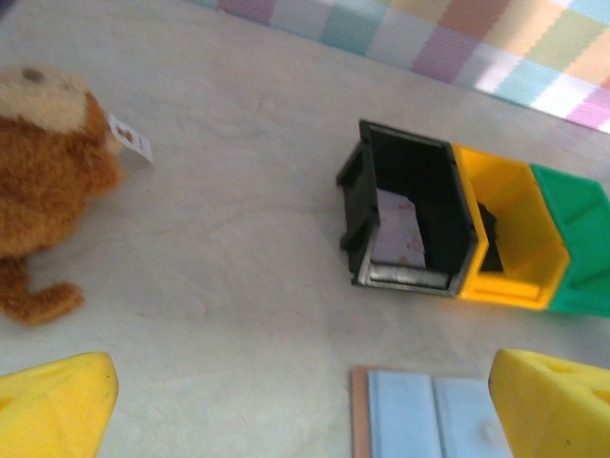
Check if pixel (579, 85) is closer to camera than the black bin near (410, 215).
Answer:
no
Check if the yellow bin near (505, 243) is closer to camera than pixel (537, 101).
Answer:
yes
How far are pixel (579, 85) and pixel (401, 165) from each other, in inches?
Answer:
about 19 inches
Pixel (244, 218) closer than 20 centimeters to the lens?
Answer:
no
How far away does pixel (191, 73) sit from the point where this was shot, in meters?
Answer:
about 0.49 meters
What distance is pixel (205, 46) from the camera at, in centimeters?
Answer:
about 53 centimeters
